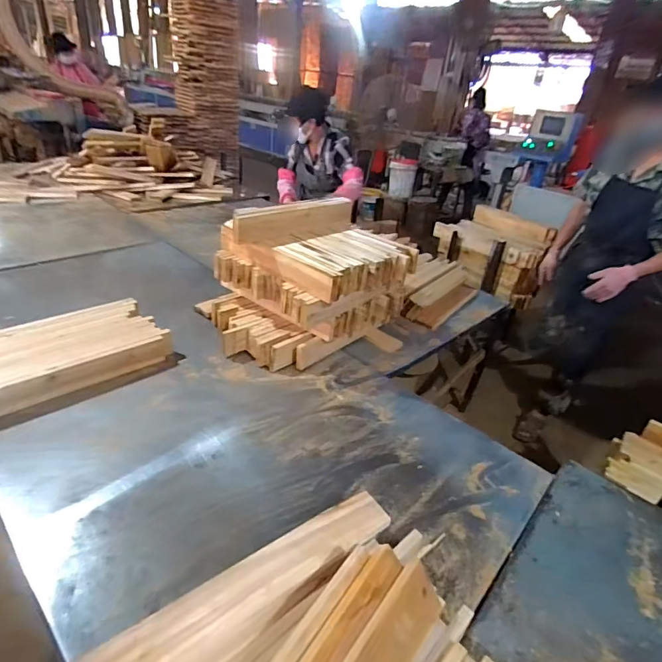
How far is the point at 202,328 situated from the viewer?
1454mm

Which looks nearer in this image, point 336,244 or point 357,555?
point 357,555

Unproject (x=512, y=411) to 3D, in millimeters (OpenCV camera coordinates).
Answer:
(1095, 486, 2530)

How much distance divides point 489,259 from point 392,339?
1.411m

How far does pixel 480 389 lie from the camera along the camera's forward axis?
2451 mm

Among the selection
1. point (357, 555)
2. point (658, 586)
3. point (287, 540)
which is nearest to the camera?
point (357, 555)

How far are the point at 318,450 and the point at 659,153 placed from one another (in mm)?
1945

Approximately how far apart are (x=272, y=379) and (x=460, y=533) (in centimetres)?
65.4

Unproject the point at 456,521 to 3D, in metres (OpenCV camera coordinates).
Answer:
(0.268, 0.406, 0.895)

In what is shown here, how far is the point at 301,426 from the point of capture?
44.50 inches

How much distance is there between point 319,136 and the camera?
2.585 metres

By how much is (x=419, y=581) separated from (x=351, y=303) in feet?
2.719

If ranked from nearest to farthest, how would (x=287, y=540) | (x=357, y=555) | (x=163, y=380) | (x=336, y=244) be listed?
(x=357, y=555) → (x=287, y=540) → (x=163, y=380) → (x=336, y=244)

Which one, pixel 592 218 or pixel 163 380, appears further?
pixel 592 218

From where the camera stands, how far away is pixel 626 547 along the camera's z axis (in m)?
0.893

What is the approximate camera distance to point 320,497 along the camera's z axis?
914 millimetres

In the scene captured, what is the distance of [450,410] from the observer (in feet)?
8.010

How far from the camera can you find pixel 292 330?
1361 mm

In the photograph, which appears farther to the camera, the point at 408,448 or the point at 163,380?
the point at 163,380

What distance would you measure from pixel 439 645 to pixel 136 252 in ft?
6.201

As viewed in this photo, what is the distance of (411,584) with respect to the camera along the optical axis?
617mm

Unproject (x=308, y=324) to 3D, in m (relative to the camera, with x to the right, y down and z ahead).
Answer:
(-0.064, -0.018, 1.209)

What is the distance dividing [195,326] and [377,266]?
66.4cm
